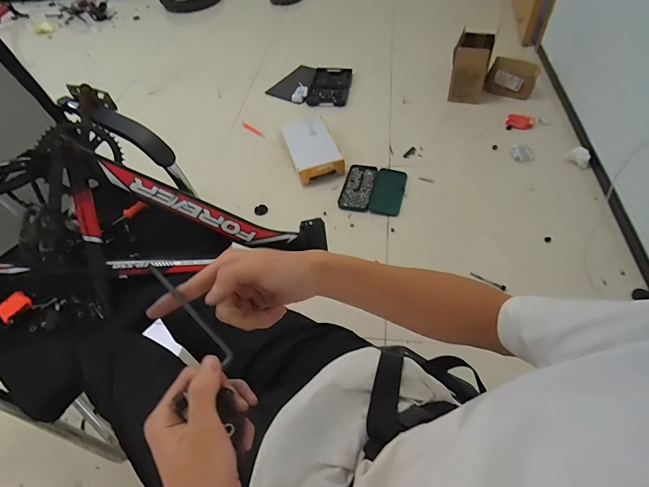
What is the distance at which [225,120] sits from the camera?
6.314 ft

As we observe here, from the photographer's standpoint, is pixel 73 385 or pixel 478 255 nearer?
pixel 73 385

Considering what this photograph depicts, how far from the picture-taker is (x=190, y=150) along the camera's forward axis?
6.008 feet

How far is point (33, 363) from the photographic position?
67.3 centimetres

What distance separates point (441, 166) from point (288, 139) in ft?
2.202

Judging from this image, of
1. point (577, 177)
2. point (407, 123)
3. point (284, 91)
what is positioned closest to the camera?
point (577, 177)

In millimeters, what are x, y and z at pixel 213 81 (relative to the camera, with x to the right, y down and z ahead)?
(-641, -935, 2161)

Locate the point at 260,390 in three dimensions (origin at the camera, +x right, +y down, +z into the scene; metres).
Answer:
(-0.087, 0.199, 0.496)

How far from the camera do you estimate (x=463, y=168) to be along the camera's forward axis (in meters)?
1.503

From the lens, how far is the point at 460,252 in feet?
4.221

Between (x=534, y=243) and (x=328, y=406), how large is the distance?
1140mm

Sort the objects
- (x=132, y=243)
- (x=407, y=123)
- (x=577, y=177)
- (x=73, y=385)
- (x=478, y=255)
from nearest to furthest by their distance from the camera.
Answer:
(x=73, y=385)
(x=132, y=243)
(x=478, y=255)
(x=577, y=177)
(x=407, y=123)

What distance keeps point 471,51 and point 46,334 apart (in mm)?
1673

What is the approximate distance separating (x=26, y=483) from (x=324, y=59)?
2.135 m

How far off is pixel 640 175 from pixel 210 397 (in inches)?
57.18

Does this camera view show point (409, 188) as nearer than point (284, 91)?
Yes

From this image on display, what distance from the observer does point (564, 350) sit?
29.4 cm

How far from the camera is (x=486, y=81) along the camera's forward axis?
1.758 m

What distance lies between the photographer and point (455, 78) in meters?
1.672

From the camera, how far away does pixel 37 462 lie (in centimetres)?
96.4

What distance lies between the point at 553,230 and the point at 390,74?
3.611ft

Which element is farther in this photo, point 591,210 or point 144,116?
point 144,116

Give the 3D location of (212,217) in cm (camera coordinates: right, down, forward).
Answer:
(-23.5, -5.4, 77.7)
